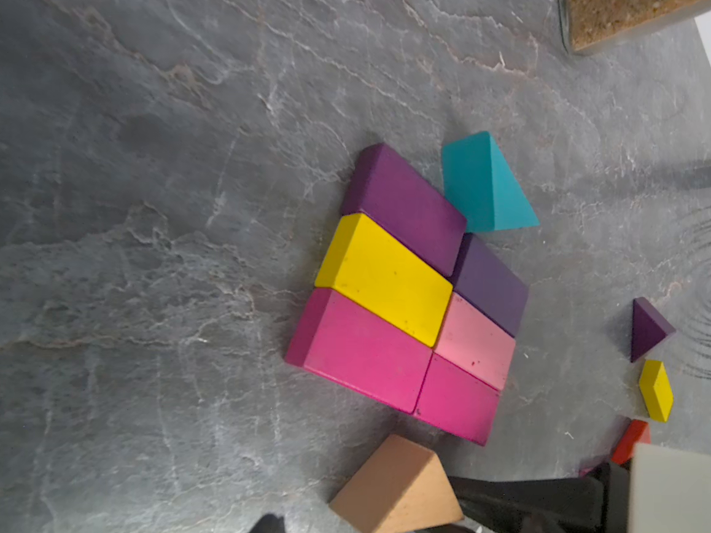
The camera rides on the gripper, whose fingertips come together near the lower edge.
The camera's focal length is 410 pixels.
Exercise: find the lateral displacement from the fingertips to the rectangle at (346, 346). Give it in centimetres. Left: 2.1 cm.
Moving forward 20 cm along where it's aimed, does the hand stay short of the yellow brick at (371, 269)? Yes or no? No.
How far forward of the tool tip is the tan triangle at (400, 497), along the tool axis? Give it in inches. 1.8 in.
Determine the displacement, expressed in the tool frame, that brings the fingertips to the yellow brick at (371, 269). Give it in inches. Left: 0.5 in, then up: 1.0 in, then forward: 3.4 in.
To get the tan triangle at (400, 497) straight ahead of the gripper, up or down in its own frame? Down.
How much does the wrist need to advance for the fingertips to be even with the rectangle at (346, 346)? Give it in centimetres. 6.8 cm.
